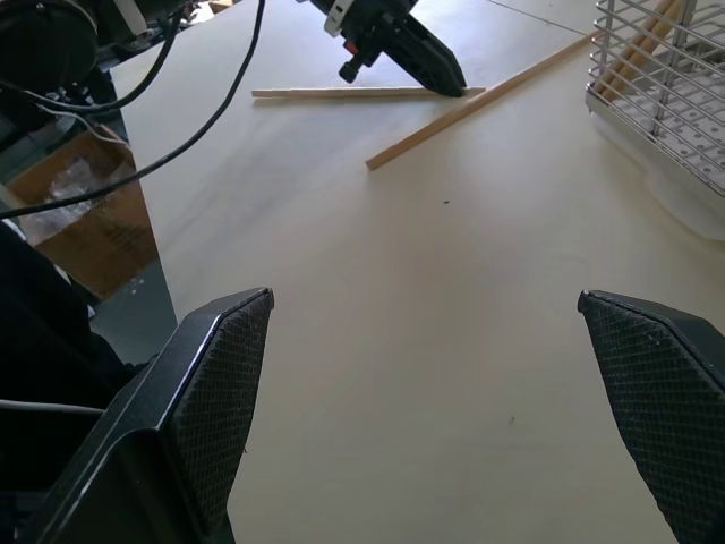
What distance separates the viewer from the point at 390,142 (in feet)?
1.18

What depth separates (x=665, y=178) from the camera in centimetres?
26.1

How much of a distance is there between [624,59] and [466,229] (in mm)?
140

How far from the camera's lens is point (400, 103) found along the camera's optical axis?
1.277 feet

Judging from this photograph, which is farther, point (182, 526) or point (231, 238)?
point (231, 238)

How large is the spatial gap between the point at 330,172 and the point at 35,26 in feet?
0.69

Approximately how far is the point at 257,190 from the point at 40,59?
0.540 ft

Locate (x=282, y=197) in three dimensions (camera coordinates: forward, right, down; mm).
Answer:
(356, -59, -59)

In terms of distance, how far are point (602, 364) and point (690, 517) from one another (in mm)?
33

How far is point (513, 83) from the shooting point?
1.178ft

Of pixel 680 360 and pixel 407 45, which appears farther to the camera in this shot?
pixel 407 45

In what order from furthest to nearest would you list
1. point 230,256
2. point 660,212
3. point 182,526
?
point 230,256, point 660,212, point 182,526

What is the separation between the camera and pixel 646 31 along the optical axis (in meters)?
0.25

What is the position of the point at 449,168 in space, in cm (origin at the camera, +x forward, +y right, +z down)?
(32.4, 6.7, -7.6)

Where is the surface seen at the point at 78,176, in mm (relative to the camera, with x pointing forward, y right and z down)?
(1511, -952, -329)

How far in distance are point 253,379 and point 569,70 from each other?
375 millimetres

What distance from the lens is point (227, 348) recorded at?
2.93 inches

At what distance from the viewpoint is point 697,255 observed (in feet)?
0.75

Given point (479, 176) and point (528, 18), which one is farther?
point (528, 18)

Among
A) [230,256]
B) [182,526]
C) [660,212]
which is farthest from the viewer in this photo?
[230,256]

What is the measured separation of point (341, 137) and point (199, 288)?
6.81 inches

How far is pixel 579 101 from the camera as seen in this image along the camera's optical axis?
0.33 m

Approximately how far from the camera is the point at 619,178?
273mm
